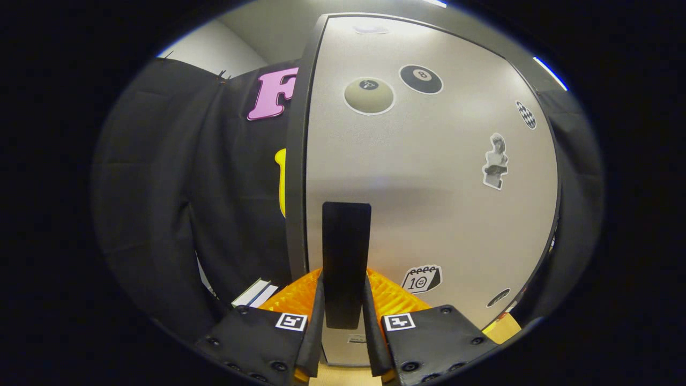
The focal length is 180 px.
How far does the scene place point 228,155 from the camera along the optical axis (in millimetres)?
573

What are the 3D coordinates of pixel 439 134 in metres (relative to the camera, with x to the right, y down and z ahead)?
(0.077, -0.063, 0.125)

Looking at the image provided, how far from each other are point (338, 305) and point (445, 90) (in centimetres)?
23.6

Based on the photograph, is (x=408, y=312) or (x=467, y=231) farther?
(x=467, y=231)

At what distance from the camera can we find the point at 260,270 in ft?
1.93

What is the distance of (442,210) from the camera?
0.13 metres

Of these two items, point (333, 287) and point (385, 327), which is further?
point (333, 287)

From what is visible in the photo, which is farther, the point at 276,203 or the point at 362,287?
the point at 276,203

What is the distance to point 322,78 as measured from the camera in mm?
128

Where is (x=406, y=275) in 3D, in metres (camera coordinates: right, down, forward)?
(0.054, 0.080, 0.142)

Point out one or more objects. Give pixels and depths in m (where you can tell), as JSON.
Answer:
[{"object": "black eight-ball sticker", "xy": [421, 79], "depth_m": 0.118}, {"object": "calendar sticker", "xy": [421, 279], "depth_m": 0.142}, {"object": "checkered oval sticker", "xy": [526, 114]}, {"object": "beige billiard ball sticker", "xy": [369, 96], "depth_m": 0.127}, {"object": "small dark oval sticker", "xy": [499, 297]}, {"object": "cut-out figure sticker", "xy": [496, 162], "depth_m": 0.120}]

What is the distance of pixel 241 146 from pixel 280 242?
0.45m

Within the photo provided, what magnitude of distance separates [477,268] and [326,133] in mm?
214

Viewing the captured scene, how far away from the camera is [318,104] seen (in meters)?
0.13

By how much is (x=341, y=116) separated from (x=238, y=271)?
2.548ft

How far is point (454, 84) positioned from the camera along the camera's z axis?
11.4cm

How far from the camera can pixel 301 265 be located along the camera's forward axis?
5.72 inches

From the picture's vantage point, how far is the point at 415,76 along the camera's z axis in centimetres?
11.9
